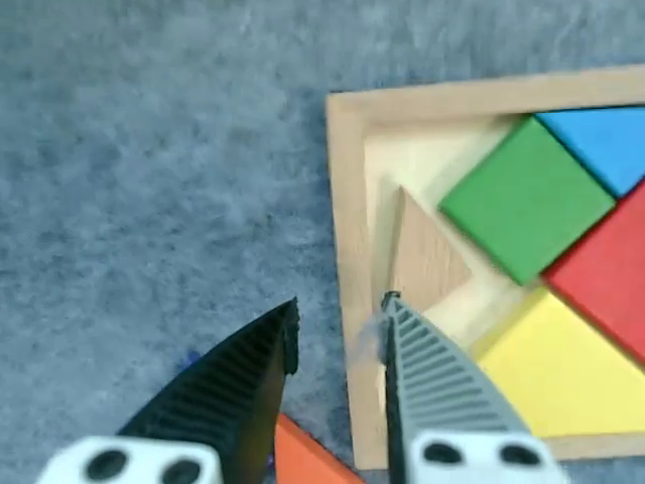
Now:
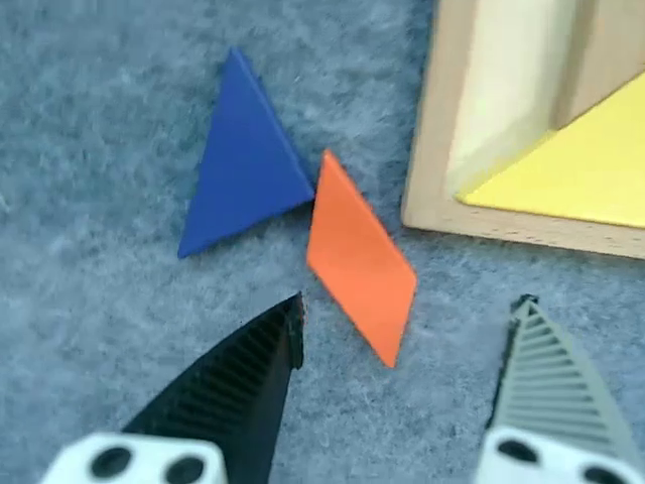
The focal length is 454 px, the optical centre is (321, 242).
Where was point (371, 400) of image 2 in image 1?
out of view
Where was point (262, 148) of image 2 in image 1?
hidden
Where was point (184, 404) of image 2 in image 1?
on the gripper
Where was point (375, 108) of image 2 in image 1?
[310, 370]
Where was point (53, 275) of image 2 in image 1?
out of view
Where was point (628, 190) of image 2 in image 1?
[542, 410]
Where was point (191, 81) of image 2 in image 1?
[156, 381]
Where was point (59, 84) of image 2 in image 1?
[55, 402]
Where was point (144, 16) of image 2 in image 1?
[110, 342]
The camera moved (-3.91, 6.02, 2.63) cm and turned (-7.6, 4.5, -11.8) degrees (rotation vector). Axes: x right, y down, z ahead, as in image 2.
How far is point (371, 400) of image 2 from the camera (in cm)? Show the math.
Same point in image 1: out of view, so can't triangulate
Depth: about 16.6 cm
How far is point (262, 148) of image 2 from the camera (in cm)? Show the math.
Same point in image 1: hidden, so can't triangulate
Depth: about 12.9 cm
